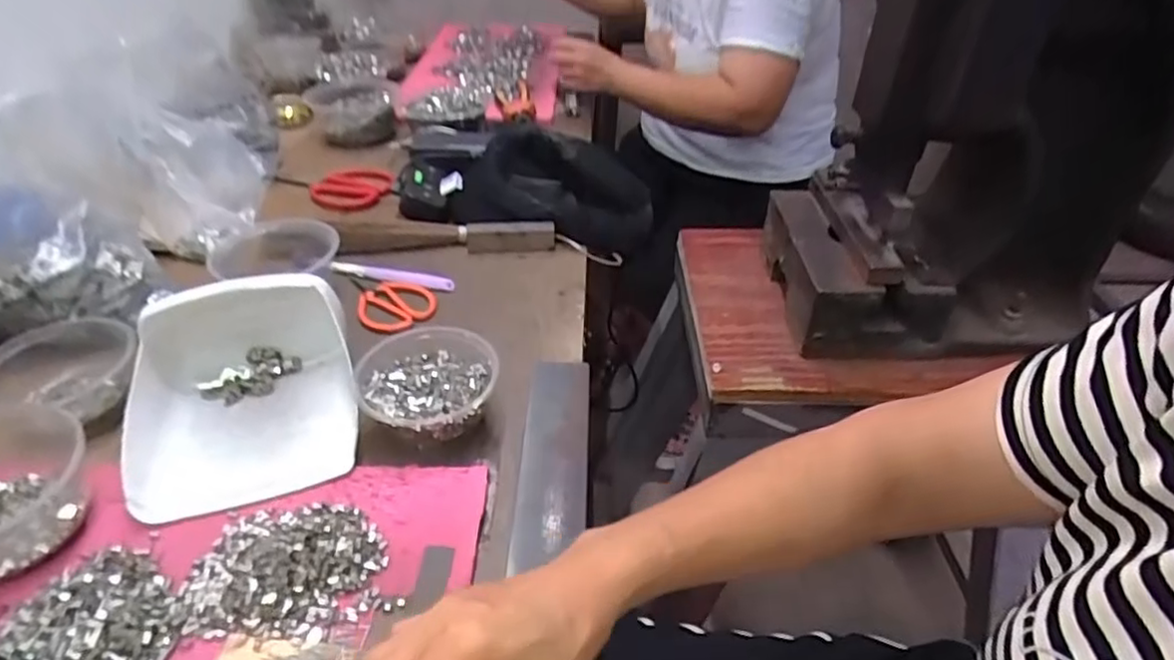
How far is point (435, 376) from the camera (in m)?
0.484
